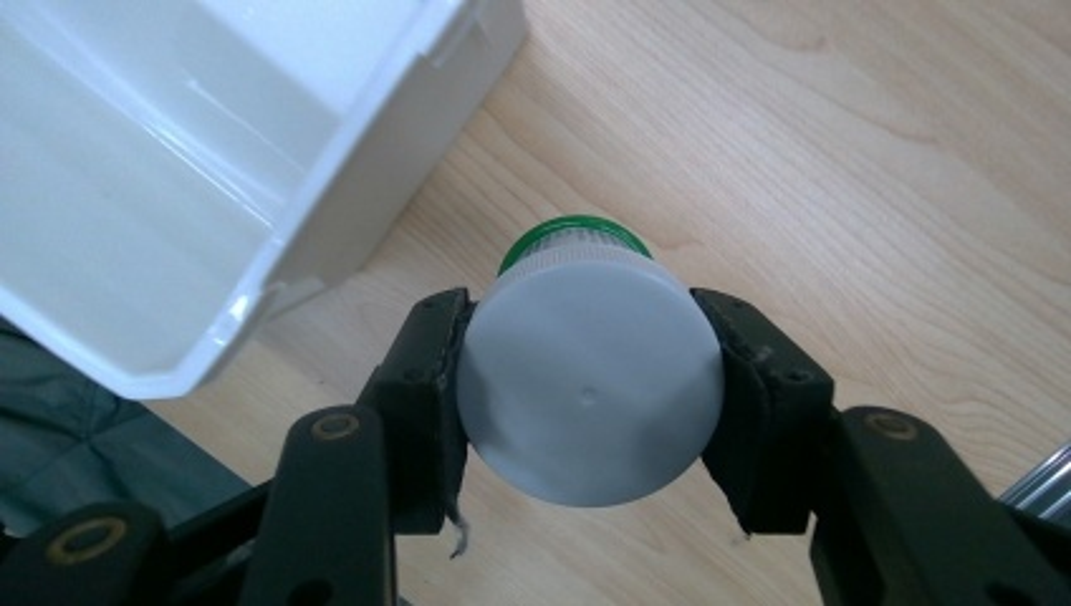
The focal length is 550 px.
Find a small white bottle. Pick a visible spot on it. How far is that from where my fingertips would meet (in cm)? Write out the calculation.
Where the fingertips would meet: pixel (577, 334), depth ≈ 11.2 cm
Small white bottle: pixel (589, 367), depth ≈ 8.2 cm
Ahead = object depth - fingertip depth = 8.2 - 11.2 = -3.0 cm
Right of the fingertips ≈ -0.1 cm
Down from the fingertips ≈ 0.3 cm
Straight-line distance = √(ahead² + right² + down²) = √((-3.0)² + (-0.1)² + 0.3²) = 3.0 cm
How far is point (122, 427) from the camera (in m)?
0.448
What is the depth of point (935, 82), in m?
0.230
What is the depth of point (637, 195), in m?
0.251
